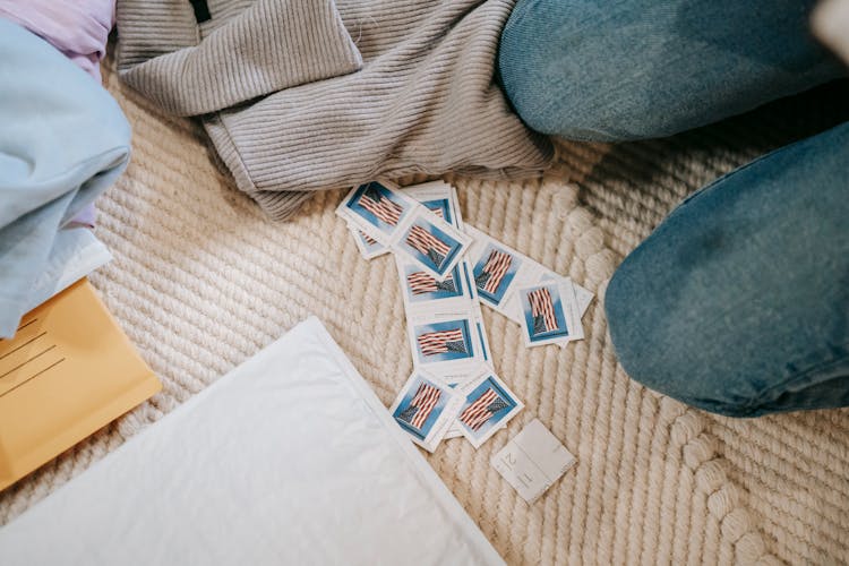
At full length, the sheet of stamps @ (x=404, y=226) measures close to 5.3 centimeters.
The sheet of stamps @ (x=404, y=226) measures 2.2 centimeters across.
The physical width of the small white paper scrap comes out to 2.4 centimeters.
